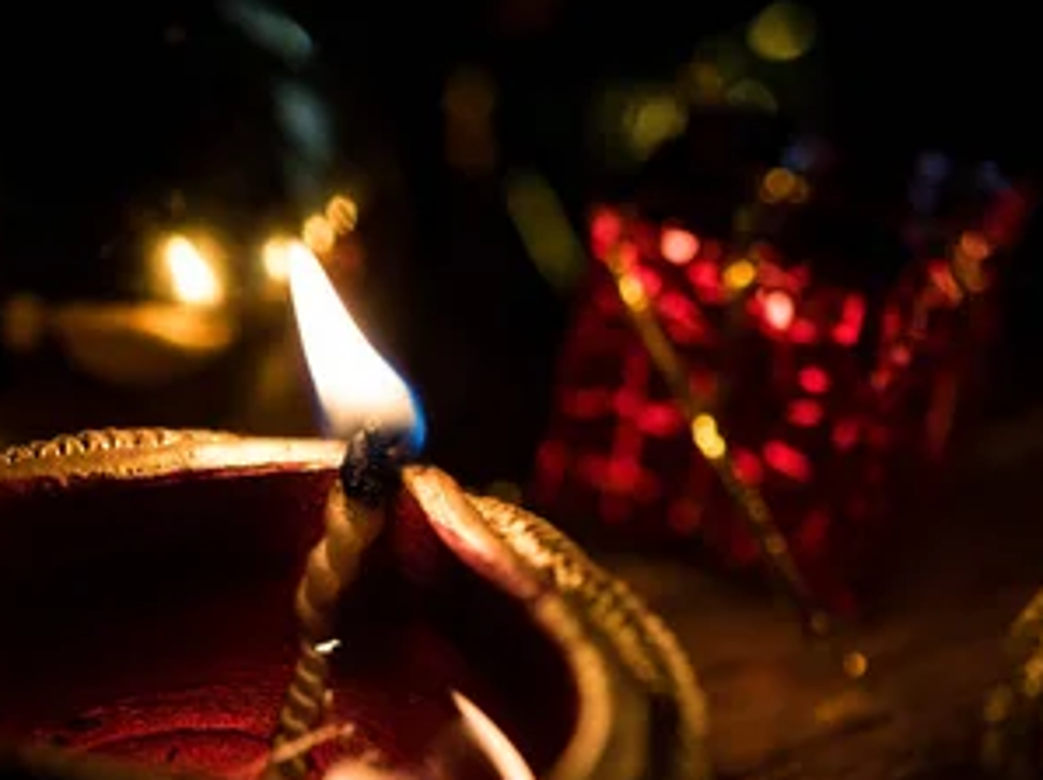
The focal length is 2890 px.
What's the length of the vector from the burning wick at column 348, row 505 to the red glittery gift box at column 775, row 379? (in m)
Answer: 0.070
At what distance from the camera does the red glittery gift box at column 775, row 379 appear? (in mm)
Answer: 276
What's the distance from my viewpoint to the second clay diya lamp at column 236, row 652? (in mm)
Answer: 238
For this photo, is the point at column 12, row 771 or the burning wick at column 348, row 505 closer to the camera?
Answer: point at column 12, row 771
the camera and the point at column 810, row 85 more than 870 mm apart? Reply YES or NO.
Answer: NO
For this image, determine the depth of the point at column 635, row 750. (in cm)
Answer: 19.2
